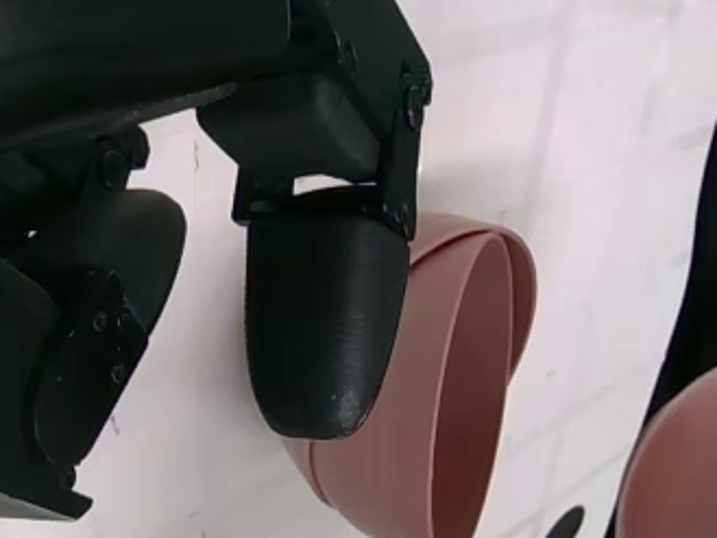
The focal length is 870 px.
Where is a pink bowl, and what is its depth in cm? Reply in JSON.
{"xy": [408, 478], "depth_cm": 27.8}
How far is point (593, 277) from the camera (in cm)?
51.0
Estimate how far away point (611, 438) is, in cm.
65.9
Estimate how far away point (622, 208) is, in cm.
49.3
